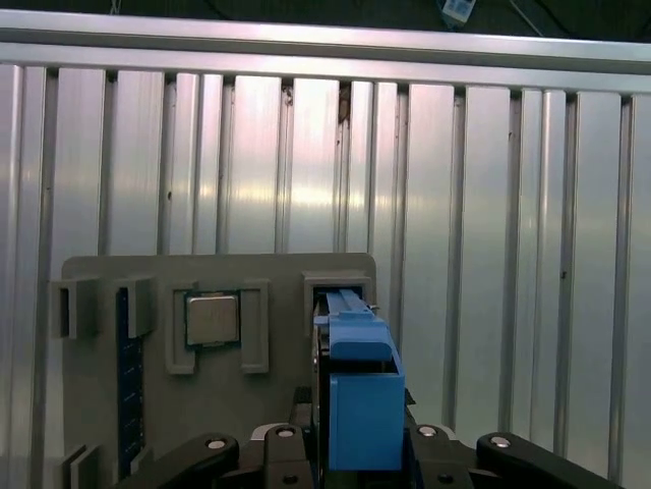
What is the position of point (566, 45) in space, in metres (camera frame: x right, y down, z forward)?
(0.170, -0.143, 0.279)

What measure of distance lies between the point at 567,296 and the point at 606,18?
1.28m

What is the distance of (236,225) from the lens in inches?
10.80

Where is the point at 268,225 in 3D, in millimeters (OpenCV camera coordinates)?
(-37, -16, 275)

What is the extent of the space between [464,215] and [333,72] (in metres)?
0.13

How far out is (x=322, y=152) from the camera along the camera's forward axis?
0.28 meters

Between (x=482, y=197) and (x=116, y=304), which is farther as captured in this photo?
(x=482, y=197)

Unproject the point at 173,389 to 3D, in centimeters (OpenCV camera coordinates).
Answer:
(-9.9, 9.2, 26.4)

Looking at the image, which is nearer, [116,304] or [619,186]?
[116,304]

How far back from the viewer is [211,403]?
0.869 ft

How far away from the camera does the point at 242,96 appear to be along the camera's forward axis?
27.5cm

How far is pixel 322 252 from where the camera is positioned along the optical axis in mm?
275

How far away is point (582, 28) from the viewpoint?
114.3cm

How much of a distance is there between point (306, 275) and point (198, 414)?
0.12 meters

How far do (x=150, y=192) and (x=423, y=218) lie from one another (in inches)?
7.40

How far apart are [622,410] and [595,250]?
0.11m

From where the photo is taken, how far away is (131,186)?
273 mm

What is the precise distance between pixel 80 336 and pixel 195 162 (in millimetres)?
133

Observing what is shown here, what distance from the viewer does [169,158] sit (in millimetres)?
277

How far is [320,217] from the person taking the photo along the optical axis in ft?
0.91

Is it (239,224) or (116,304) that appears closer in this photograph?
(116,304)
